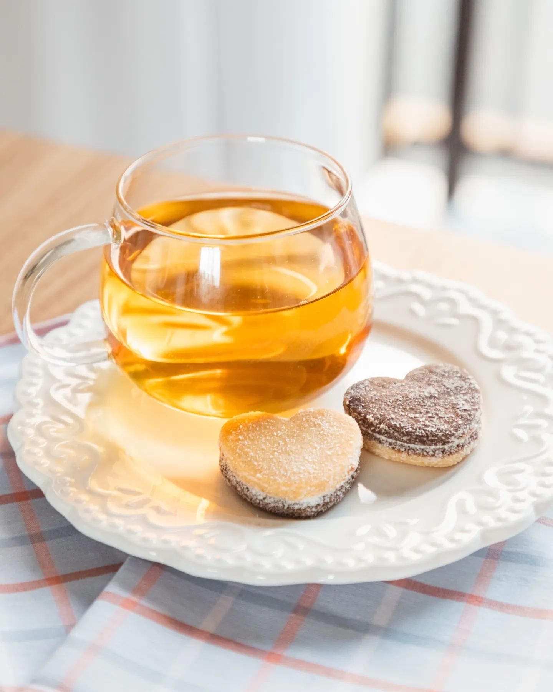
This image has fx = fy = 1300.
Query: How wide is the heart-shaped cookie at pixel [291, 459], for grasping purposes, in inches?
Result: 1.7 in
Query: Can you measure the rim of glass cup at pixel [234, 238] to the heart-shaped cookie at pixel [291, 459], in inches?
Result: 2.8 in
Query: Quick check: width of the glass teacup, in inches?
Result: 3.6 in
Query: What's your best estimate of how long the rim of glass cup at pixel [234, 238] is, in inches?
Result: 3.1 in
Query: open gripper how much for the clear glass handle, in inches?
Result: 1.4 in
